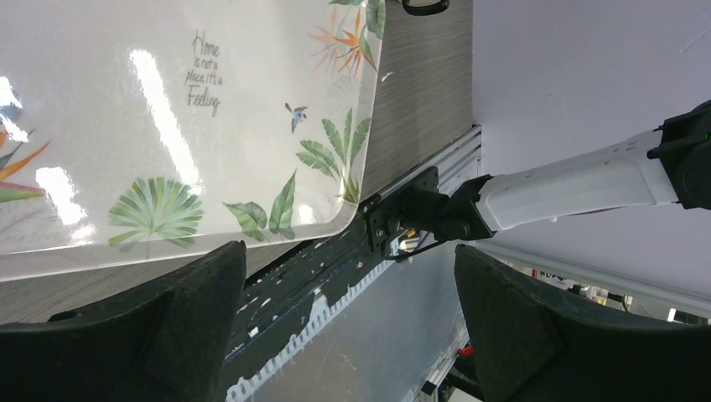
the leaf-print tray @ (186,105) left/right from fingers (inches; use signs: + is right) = -5.1
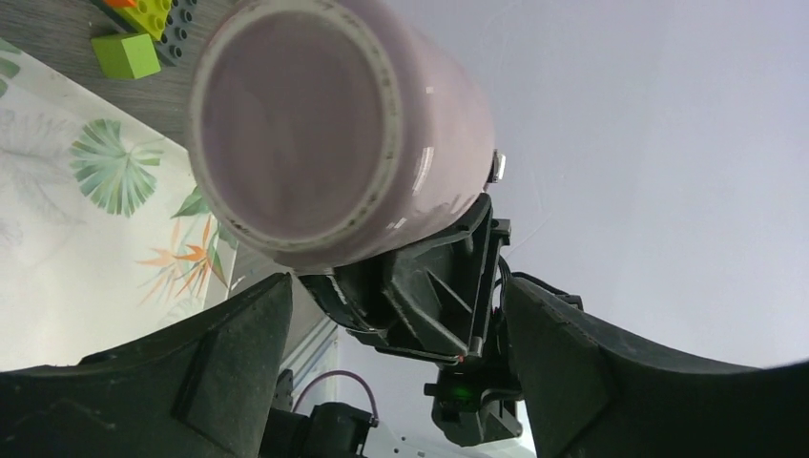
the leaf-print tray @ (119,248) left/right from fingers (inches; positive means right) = -7.9
